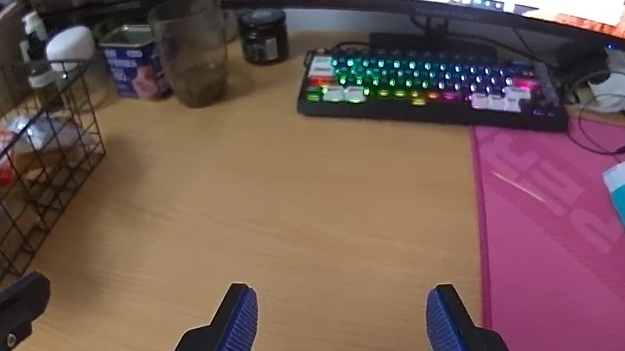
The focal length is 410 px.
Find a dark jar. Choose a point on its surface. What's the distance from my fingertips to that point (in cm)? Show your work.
Where the fingertips would meet: pixel (342, 295), depth ≈ 12.9 cm
Dark jar: pixel (263, 36), depth ≈ 50.2 cm
Forward = object depth - fingertip depth = 50.2 - 12.9 = 37.3 cm
Right of the fingertips ≈ -9.9 cm
Down from the fingertips ≈ -22.7 cm
Straight-line distance = √(forward² + right² + down²) = √(37.3² + (-9.9)² + (-22.7)²) = 44.8 cm
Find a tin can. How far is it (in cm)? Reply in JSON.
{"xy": [132, 65], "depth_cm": 44.5}
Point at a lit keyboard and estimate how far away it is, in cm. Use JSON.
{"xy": [427, 85], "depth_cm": 44.3}
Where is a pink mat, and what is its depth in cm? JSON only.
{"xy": [560, 267], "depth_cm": 30.2}
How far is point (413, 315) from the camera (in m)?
0.284
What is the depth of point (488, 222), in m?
0.339
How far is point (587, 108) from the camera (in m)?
0.457
